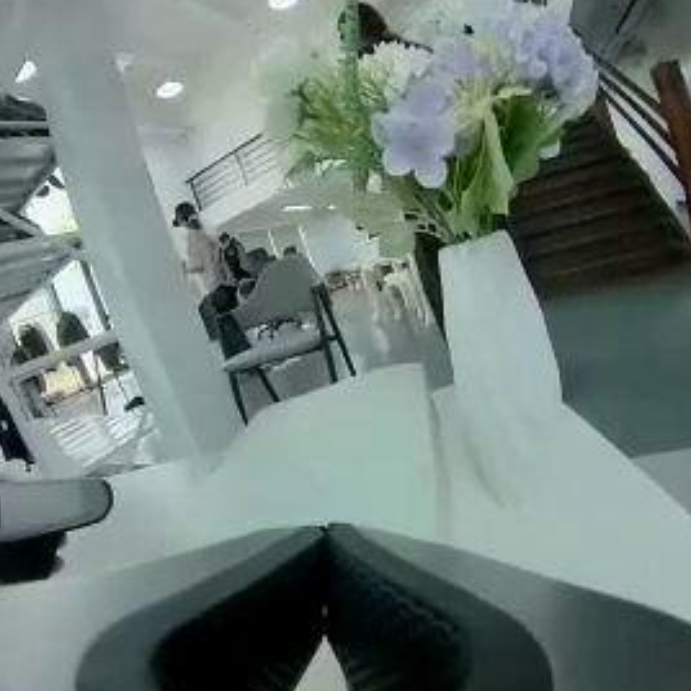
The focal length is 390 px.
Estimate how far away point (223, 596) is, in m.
0.068
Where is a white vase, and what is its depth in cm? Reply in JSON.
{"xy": [504, 364], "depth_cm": 25.2}
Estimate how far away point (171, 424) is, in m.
1.408
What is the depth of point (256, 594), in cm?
7.5
